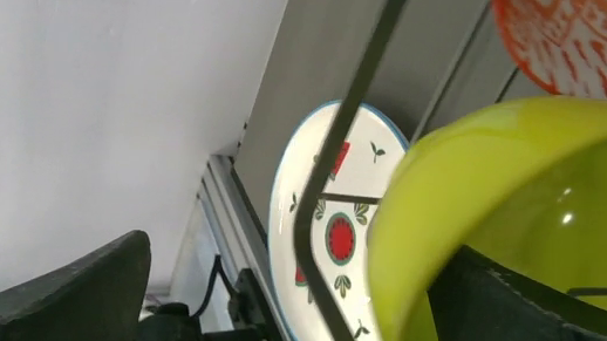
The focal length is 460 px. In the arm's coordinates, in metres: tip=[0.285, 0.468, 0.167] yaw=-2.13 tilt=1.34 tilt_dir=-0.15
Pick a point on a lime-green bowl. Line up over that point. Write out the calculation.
Lime-green bowl: pixel (551, 205)
Spot straight below the gripper: (546, 255)
Error right in the image: about 0.037 m
Error up in the image: about 0.014 m
Image right, in the arm's axes = (cos(yaw), sin(yaw)) = (cos(-2.13), sin(-2.13)) = (-0.531, -0.848)
Image up, in the arm's axes = (-sin(yaw), cos(yaw)) = (0.848, -0.531)
Move = error right * image right + error up * image up = 0.037 * (-0.531, -0.848) + 0.014 * (0.848, -0.531) = (-0.008, -0.039) m
New position = tip + move = (0.285, 0.468) + (-0.008, -0.039) = (0.277, 0.429) m
Distance to move = sqrt((-0.008)^2 + (-0.039)^2) = 0.040 m
Lined up before the move (within 0.02 m)? 0.040 >= 0.02, so no
